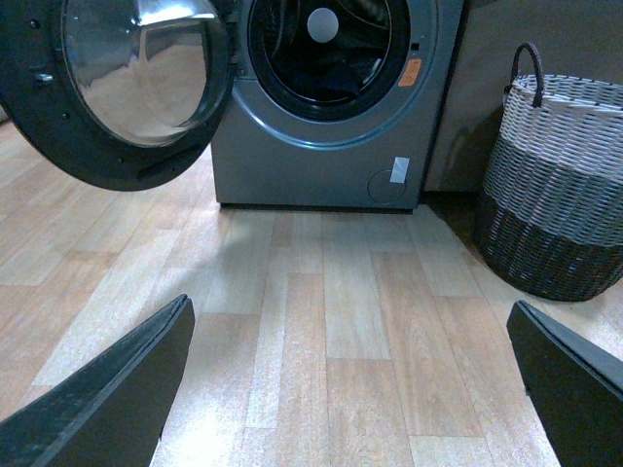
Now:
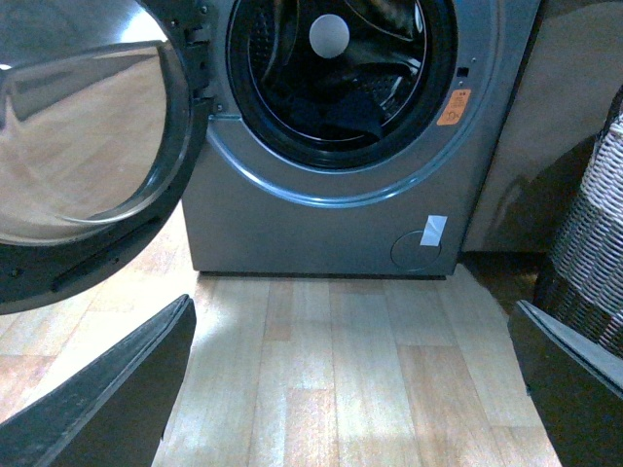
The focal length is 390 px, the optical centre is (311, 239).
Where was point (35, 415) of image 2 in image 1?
on the gripper
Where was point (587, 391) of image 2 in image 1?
on the gripper
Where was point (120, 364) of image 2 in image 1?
on the gripper
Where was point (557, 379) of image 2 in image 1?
on the gripper
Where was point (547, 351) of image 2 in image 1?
on the gripper
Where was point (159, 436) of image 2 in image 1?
on the gripper
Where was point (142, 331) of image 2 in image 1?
on the gripper
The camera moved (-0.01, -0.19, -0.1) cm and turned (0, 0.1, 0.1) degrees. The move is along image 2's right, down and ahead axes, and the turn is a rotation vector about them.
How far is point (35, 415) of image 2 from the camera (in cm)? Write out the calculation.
In image 1: it moves with the camera, so can't triangulate
Depth: about 6.2 cm
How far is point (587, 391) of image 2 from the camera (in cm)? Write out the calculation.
In image 1: it moves with the camera, so can't triangulate
Depth: about 7.6 cm
